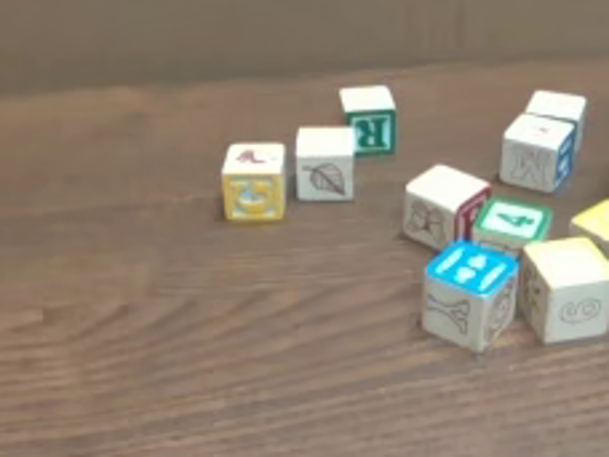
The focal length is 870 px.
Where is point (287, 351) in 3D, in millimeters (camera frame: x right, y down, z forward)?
(-7, 52, 370)

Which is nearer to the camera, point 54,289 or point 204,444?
point 204,444

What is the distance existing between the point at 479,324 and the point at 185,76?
355 mm

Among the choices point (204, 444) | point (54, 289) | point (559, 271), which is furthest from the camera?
point (54, 289)

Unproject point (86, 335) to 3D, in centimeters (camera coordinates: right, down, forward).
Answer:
(-9.6, 4.7, 38.5)

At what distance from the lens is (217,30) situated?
61.6 cm

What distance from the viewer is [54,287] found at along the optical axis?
1.363ft

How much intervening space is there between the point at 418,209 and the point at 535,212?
0.057 m

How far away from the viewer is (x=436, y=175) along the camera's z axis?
1.415 ft

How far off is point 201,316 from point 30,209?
14.3 centimetres

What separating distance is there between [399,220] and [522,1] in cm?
24.7

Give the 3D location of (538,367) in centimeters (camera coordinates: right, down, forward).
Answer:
(9.5, 5.6, 35.6)

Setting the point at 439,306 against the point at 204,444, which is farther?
the point at 439,306

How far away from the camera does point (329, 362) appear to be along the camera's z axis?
0.364 m

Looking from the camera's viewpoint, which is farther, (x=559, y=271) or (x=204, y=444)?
(x=559, y=271)

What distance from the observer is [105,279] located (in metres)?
0.420

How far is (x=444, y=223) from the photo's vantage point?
413 millimetres

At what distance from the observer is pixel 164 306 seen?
15.74 inches

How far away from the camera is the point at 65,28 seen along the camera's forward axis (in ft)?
2.013

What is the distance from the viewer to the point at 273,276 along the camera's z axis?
1.368ft

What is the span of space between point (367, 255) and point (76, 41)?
12.27 inches

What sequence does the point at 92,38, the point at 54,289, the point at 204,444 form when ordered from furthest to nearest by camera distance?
the point at 92,38, the point at 54,289, the point at 204,444

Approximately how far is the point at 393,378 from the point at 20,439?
147mm
